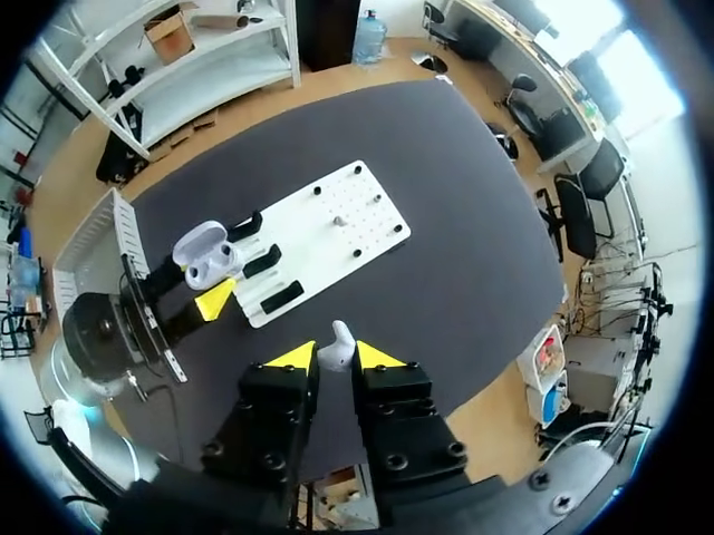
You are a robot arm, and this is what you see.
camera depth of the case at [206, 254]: 161 millimetres
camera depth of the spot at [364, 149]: 402 millimetres
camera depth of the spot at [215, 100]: 1044 millimetres
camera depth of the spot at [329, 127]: 403 millimetres
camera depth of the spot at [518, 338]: 379 millimetres
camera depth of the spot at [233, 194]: 370 millimetres
